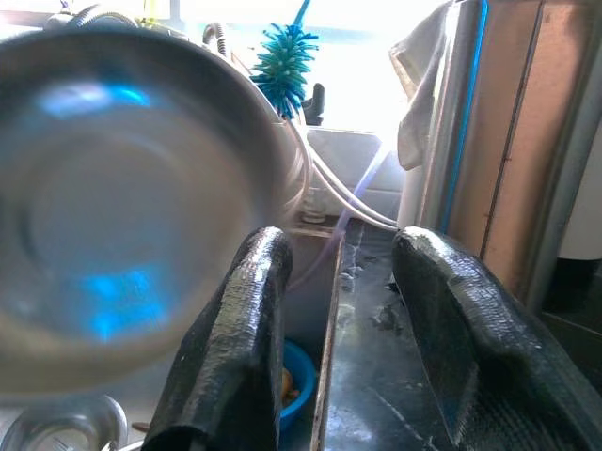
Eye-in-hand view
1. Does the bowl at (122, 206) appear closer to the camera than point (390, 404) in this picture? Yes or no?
Yes.
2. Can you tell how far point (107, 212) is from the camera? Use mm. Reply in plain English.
Point (107, 212) is at a depth of 176 millimetres.
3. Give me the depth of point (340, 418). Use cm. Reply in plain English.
Point (340, 418) sits 19.8 centimetres from the camera.
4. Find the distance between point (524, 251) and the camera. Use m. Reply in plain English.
From the viewpoint of this photo, point (524, 251) is 0.273 metres away.
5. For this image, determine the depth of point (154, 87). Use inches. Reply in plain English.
From where the picture was taken, point (154, 87) is about 7.5 inches away.
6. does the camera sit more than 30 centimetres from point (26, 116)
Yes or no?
No.
